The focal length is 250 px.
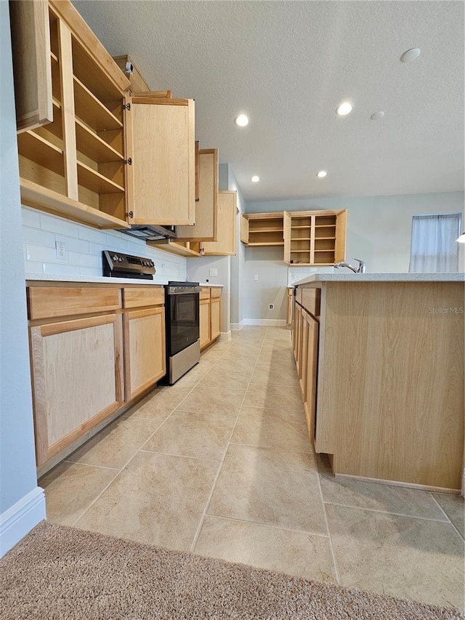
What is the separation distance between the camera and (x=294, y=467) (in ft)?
3.96

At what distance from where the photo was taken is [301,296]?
2158mm

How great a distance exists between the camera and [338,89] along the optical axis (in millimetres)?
2379

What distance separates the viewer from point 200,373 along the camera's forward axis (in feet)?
8.20

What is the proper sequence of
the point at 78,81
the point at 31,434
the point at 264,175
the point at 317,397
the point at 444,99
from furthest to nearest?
the point at 264,175
the point at 444,99
the point at 78,81
the point at 317,397
the point at 31,434

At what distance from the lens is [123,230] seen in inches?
89.2

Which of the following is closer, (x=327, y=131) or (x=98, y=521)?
(x=98, y=521)

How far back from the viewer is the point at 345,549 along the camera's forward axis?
0.81 metres

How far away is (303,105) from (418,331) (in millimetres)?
2684

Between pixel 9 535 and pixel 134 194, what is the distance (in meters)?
2.09

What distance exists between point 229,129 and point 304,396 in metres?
3.06

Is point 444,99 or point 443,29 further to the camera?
point 444,99

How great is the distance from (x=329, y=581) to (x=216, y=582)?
1.05 feet

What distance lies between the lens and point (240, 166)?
3.95 metres

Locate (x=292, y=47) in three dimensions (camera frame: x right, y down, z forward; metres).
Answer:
(0.46, -2.02, 1.96)

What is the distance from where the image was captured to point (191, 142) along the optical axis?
2148 millimetres

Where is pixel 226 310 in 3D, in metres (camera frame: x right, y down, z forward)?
(-0.10, 0.00, 4.05)

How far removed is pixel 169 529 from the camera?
88cm

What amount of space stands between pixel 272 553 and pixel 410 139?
435 cm

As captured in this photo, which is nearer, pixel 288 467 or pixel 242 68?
pixel 288 467

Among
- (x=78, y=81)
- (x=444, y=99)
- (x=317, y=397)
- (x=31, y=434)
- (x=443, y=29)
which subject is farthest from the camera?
(x=444, y=99)

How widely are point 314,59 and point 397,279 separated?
7.23 ft

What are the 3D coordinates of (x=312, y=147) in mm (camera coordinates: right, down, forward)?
(1064, -2167, 3398)
